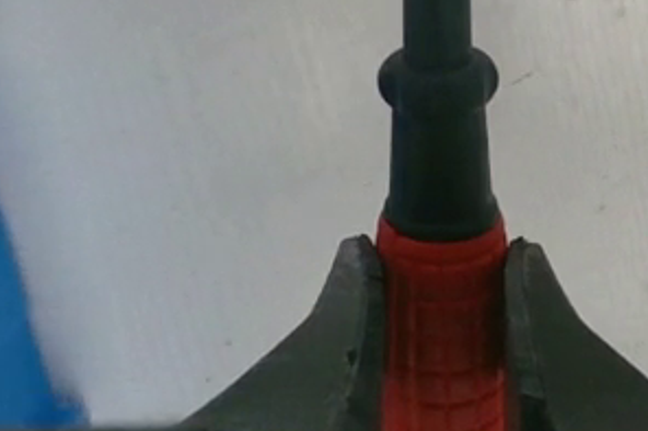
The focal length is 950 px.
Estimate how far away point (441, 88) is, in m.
0.12
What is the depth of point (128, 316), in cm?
33.8
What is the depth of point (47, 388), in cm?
34.0
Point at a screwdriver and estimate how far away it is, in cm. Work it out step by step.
Location: (443, 224)
Edges: (384, 65), (493, 65)
Apparent size = 493 - 384 = 109 px
Actual size ≈ 1.4 cm
Depth = focal length · actual size / apparent size = 950 · 1.4 / 109 = 12.2 cm
